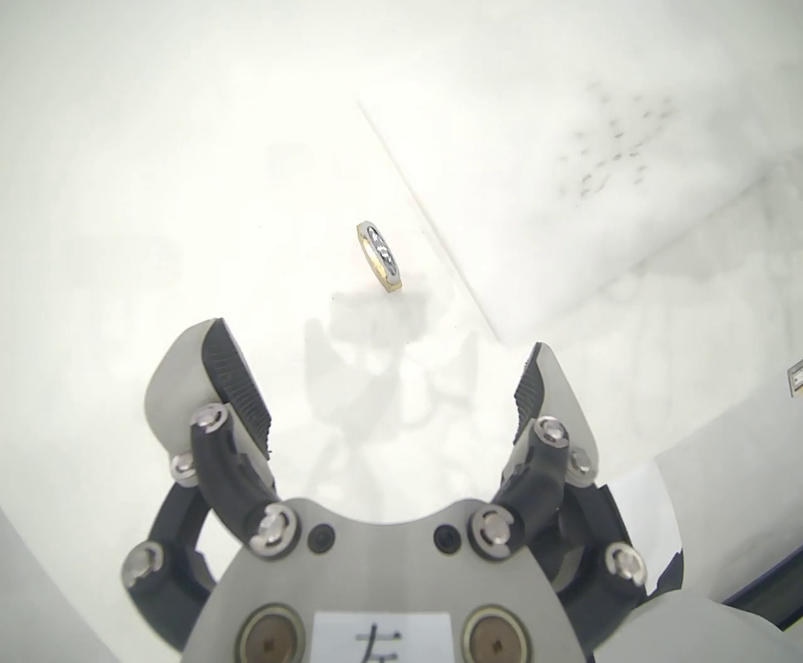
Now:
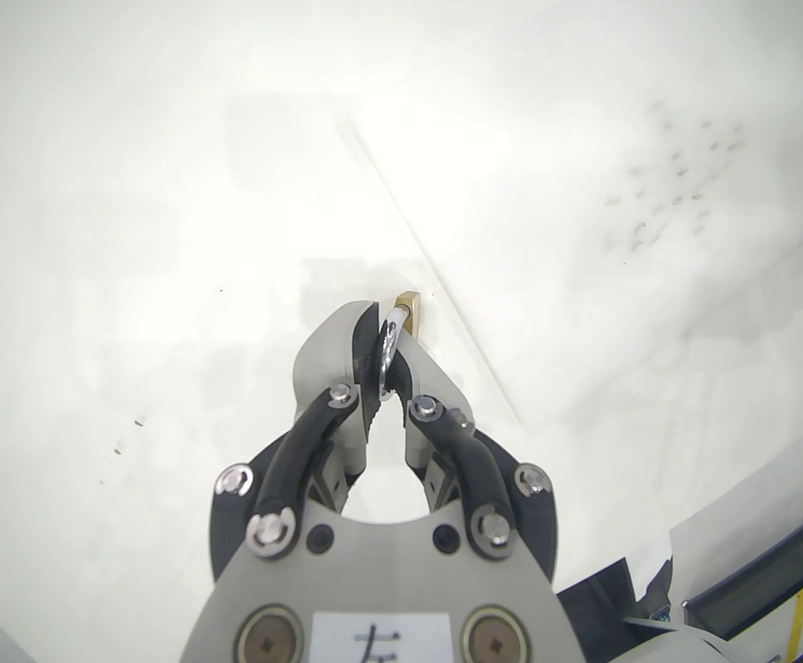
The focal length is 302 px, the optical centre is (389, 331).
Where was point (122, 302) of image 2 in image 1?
[182, 236]
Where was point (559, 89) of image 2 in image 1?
[513, 76]
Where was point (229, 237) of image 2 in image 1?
[266, 186]
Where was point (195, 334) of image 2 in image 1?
[237, 262]
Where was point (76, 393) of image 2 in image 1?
[138, 310]
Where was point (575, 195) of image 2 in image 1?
[531, 154]
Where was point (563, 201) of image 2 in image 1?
[521, 158]
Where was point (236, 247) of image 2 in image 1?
[271, 193]
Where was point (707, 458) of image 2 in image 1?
[677, 388]
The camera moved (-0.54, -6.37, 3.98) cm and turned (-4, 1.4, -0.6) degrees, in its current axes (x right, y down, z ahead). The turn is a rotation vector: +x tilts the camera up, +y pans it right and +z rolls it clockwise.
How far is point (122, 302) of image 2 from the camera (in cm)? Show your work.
Same point in image 1: (182, 236)
Lens distortion: too large to triangulate
Depth by eye ~ 14.8 cm
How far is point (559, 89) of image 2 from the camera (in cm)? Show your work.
Same point in image 1: (513, 76)
Lens distortion: too large to triangulate
Depth by eye ~ 14.9 cm
